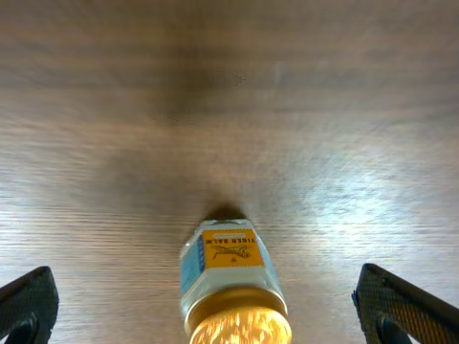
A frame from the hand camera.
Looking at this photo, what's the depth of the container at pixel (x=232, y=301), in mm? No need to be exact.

108mm.

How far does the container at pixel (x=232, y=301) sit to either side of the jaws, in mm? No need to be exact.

Right 9mm.

